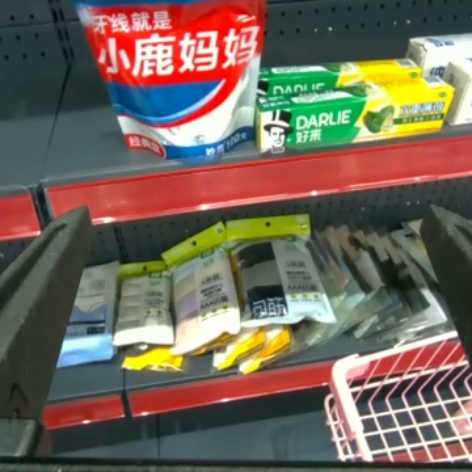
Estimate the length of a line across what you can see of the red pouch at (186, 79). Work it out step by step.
Physical size ≈ 13.4 cm
Endpoints: (102, 79), (257, 79)
Size in the image = 257 - 102 = 155 px
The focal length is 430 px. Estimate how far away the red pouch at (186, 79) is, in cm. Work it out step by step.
Distance from the camera = focal length × physical size / size in the image = 430 × 13.4 / 155 = 37.2 cm
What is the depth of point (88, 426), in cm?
100.9
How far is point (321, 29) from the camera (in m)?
0.633
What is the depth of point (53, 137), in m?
0.459
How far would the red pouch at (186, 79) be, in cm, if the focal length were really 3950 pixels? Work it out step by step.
Distance from the camera = focal length × physical size / size in the image = 3950 × 13.4 / 155 = 341.5 cm
